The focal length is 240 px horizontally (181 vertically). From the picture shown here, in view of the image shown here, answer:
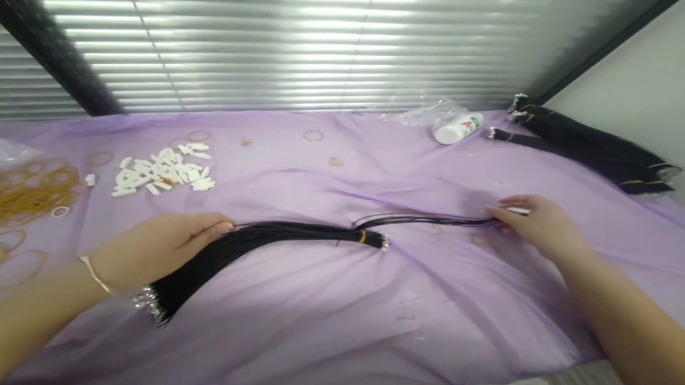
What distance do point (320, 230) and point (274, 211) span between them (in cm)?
9.3

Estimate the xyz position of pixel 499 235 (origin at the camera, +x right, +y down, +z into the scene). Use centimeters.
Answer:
(22.8, 8.6, 41.1)

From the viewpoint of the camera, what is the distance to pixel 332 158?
0.454 m

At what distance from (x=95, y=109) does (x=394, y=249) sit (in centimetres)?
66.6

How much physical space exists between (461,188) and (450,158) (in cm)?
9.6

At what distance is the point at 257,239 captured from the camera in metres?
0.289

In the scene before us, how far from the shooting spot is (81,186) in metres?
0.300

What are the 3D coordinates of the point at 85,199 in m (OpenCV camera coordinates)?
(-0.389, 0.015, 0.289)

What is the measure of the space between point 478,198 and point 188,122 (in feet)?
1.909

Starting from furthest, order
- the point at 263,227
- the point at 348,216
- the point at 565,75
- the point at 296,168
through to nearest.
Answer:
1. the point at 565,75
2. the point at 296,168
3. the point at 348,216
4. the point at 263,227

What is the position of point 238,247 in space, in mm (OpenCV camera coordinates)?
(-133, 94, 283)

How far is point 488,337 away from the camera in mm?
305

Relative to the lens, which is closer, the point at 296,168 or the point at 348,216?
the point at 348,216

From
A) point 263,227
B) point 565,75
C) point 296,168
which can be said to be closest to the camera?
point 263,227

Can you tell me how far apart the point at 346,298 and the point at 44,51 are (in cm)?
66.3

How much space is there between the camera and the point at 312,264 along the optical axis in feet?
1.018

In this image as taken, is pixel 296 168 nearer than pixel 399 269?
No

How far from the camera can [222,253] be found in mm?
280

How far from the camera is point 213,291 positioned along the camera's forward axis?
259mm

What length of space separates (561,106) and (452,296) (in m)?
0.692

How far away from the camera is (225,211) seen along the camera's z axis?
0.326 meters

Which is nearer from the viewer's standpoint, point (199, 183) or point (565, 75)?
point (199, 183)

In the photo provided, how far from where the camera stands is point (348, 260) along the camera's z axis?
1.072 ft
